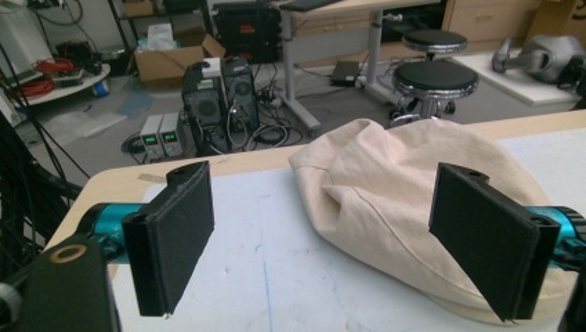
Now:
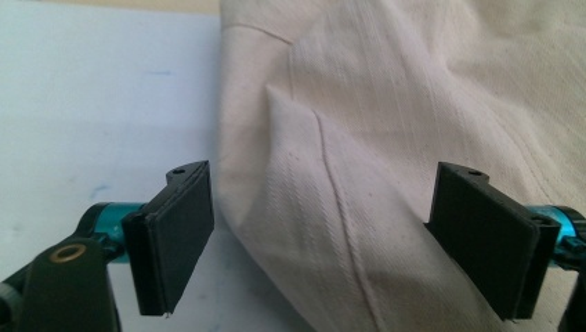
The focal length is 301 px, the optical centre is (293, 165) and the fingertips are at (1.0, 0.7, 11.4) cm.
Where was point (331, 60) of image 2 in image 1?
[348, 169]
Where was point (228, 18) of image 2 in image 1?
[296, 165]
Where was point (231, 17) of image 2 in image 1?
[297, 164]
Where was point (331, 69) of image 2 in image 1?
[349, 172]
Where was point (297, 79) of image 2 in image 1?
[335, 180]
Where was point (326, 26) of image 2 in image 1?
[342, 158]
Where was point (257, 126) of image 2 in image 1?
[325, 202]
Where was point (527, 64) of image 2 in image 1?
[427, 155]
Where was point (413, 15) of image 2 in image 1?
[374, 147]
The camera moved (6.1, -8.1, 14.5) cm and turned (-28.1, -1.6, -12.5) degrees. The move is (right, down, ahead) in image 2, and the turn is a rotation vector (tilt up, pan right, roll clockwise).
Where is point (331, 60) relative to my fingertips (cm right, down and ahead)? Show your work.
In image 1: (348, 169)
Lens distortion: small
With the camera's turn undone = (348, 169) rotated by (28.1, 1.6, 12.5) degrees = (379, 26)
Disparity in x = 379 - 331 = 48 px
Pixels from centre = 379 - 293 = 86 px
Depth = (focal length · move right - pixels from centre · move ahead) / disparity = (301 · 6.1 - 86 · 14.5) / 48 = (1836.1 - 1247) / 48 = 589.1 / 48 = 12.3 cm
Right of the camera = (x - centre x) · depth / focal length = (331 - 293) · 12.3 / 301 = 1.6 cm
Down from the camera = (y - centre y) · depth / focal length = (60 - 165) · 12.3 / 301 = -4.3 cm
Offset = (right, down, depth) - fingertips = (1.6, -4.3, 12.3) - (1.0, 0.7, 11.4) = (0.6, -5.0, 0.9) cm
Would closing now pinch that exact spot? no
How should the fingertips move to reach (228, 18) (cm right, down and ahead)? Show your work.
In image 1: (296, 165)
Lens distortion: small
With the camera's turn undone = (296, 165) rotated by (28.1, 1.6, 12.5) degrees = (323, 7)
Disparity in x = 323 - 228 = 95 px
Pixels from centre = 323 - 293 = 30 px
Depth = (focal length · move right - pixels from centre · move ahead) / disparity = (301 · 6.1 - 30 · 14.5) / 95 = (1836.1 - 435) / 95 = 1401.1 / 95 = 14.7 cm
Right of the camera = (x - centre x) · depth / focal length = (228 - 293) · 14.7 / 301 = -3.2 cm
Down from the camera = (y - centre y) · depth / focal length = (18 - 165) · 14.7 / 301 = -7.2 cm
Offset = (right, down, depth) - fingertips = (-3.2, -7.2, 14.7) - (1.0, 0.7, 11.4) = (-4.2, -7.9, 3.3) cm
Would closing now pinch that exact spot? no
